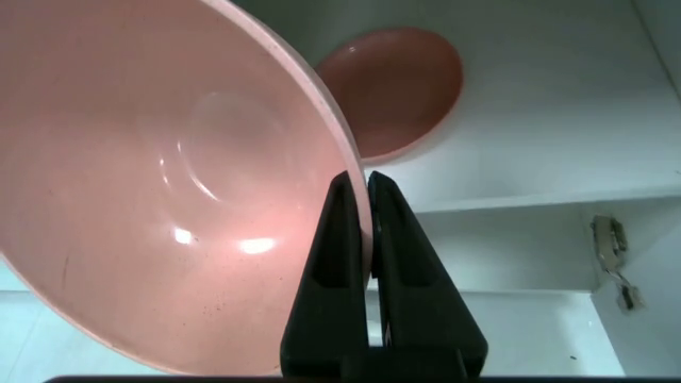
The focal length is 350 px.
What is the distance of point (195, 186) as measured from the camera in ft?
0.534

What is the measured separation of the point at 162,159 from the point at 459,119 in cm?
22.3

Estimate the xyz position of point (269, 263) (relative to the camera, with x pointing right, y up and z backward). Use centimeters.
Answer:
(-3.2, -3.1, -15.7)

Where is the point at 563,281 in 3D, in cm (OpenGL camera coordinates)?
(28.9, -11.2, -44.7)

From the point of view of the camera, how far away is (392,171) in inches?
11.42

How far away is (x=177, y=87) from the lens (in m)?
0.140

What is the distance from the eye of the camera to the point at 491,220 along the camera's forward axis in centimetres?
50.5

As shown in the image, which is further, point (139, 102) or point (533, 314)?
point (533, 314)

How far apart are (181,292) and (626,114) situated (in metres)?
0.299

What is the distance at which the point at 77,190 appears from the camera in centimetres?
14.4

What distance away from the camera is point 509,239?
48.9 centimetres

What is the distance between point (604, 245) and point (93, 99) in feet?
1.548

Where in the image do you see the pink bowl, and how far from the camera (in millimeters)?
(170, 182), 161 millimeters

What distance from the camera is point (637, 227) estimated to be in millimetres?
321

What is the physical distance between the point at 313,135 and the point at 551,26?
0.271 m

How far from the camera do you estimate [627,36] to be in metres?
0.258

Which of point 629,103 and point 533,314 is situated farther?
point 533,314
